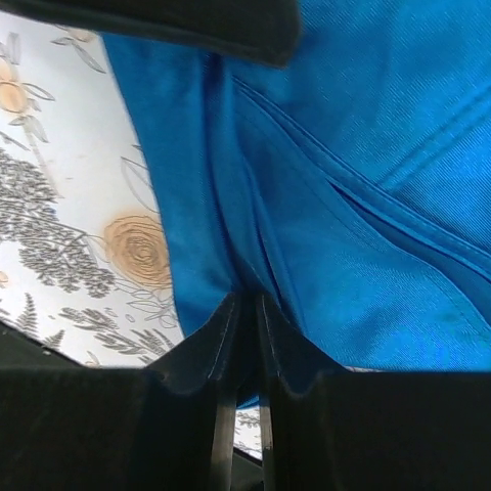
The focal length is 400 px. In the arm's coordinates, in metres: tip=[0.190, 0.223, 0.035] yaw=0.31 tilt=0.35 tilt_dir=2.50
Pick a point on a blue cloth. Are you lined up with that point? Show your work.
Blue cloth: pixel (385, 183)
Spot straight below the gripper: (248, 301)
Gap right in the picture ≈ 0.043 m
Gap up in the picture ≈ 0.043 m
Picture right, in the arm's axes = (cos(yaw), sin(yaw)) = (cos(0.31), sin(0.31)) = (0.952, 0.305)
Picture up, in the arm's axes = (-sin(yaw), cos(yaw)) = (-0.305, 0.952)
Move = gap right × picture right + gap up × picture up = 0.043 × (0.952, 0.305) + 0.043 × (-0.305, 0.952) = (0.028, 0.054) m
Goal = tip + move = (0.190, 0.223) + (0.028, 0.054) = (0.218, 0.277) m
Distance to move = √(0.028² + 0.054²) = 0.061 m
Lined up (within 0.02 m)? 0.061 ≥ 0.02, so no
